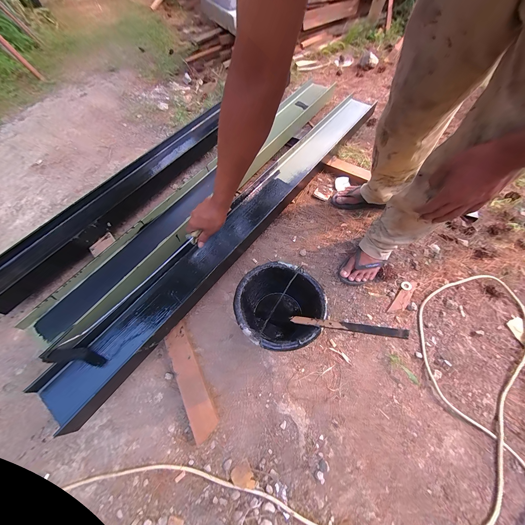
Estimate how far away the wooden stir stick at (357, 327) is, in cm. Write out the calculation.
Opposite edges: (290, 319), (408, 335)
Physical span ≈ 29.5 cm
Span in the image = √((408 − 290)² + (335 − 319)²) = 119 px
Focal length ≈ 220 px
Depth = focal length × physical span / span in the image = 220 × 29.5 / 119 = 54.5 cm
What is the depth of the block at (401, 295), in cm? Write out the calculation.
Opposite edges: (411, 281), (394, 312)
Physical span ≈ 12.2 cm
Span in the image = √((411 − 394)² + (312 − 281)²) = 35 px
Depth = focal length × physical span / span in the image = 220 × 12.2 / 35 = 76.7 cm
